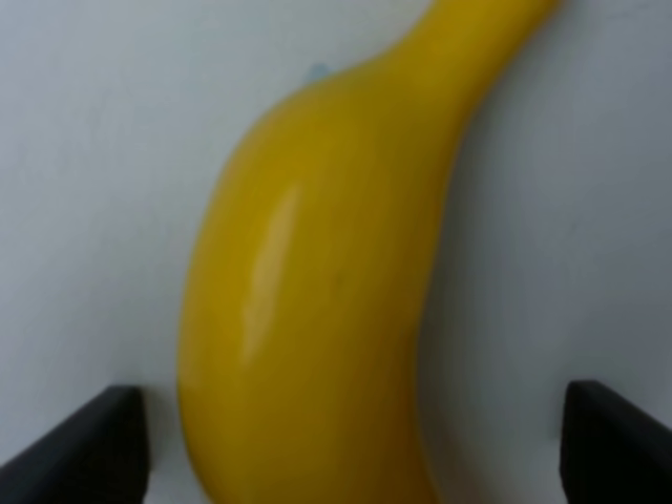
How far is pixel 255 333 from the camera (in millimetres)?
89

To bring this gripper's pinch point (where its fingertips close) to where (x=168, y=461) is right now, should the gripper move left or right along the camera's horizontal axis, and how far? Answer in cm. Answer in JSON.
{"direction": "left", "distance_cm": 3.8}

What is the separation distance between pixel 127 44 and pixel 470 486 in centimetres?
10.9

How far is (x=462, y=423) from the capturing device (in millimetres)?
131

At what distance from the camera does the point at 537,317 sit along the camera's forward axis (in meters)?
0.125

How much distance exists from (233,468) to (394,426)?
25 millimetres

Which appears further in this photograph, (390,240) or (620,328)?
(620,328)

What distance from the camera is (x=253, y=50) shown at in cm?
10.4

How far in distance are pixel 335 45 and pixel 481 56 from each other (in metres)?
0.024

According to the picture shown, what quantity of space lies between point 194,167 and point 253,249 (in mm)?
28

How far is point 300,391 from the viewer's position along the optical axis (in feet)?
0.298

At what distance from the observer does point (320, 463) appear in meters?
0.094

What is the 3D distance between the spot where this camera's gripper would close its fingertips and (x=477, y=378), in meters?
0.026

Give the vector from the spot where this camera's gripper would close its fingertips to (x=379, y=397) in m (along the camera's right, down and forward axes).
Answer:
(0.002, -0.009, -0.024)

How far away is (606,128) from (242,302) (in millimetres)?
72

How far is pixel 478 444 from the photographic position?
0.438ft

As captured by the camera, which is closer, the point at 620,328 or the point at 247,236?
the point at 247,236

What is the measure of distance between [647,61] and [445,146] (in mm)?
43

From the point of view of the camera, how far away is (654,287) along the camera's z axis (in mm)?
125

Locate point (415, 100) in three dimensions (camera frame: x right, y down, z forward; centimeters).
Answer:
(1.2, -2.3, 9.4)

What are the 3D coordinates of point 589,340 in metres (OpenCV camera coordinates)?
(0.051, 0.017, 0.127)

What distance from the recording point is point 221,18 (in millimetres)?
102

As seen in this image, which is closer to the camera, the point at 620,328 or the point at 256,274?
the point at 256,274

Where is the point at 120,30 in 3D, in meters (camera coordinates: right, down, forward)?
(-0.034, -0.036, 0.102)
